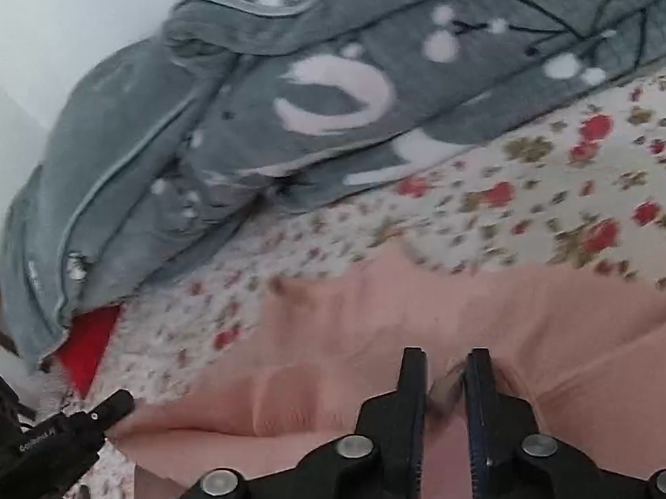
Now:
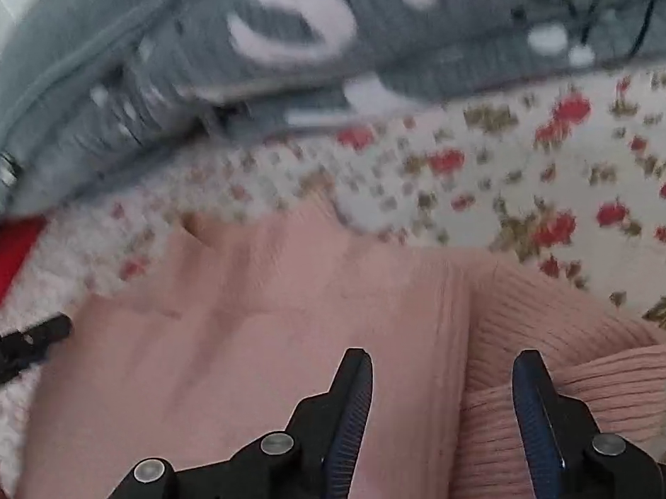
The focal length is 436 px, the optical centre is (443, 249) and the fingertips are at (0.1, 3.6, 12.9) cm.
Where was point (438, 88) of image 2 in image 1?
[478, 131]
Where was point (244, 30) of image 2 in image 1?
[289, 108]
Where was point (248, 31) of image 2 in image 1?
[293, 108]
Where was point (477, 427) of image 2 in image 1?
[553, 411]
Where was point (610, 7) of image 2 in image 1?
[608, 27]
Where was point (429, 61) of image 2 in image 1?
[464, 108]
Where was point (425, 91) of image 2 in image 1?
[466, 135]
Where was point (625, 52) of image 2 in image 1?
[630, 65]
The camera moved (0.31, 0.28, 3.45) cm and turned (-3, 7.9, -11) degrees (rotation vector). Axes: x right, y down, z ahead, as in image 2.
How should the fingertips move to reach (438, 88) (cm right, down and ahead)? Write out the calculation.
Same point in image 1: (478, 131)
Lens distortion: too large to triangulate
Estimated depth ≈ 25.5 cm
Right of the camera ≈ -0.3 cm
Down from the camera ≈ -9.8 cm
Offset = (right, down, depth) - fingertips = (-0.3, -9.8, 25.5) - (0.1, 3.6, 12.9) = (-0.4, -13.4, 12.6) cm
Would the fingertips close on that exact spot? no
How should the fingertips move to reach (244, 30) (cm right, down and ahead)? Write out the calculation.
Same point in image 1: (289, 108)
Lens distortion: too large to triangulate
Estimated depth ≈ 24.9 cm
Right of the camera ≈ -13.6 cm
Down from the camera ≈ -15.0 cm
Offset = (right, down, depth) - fingertips = (-13.6, -15.0, 24.9) - (0.1, 3.6, 12.9) = (-13.7, -18.6, 12.0) cm
Would the fingertips close on that exact spot? no
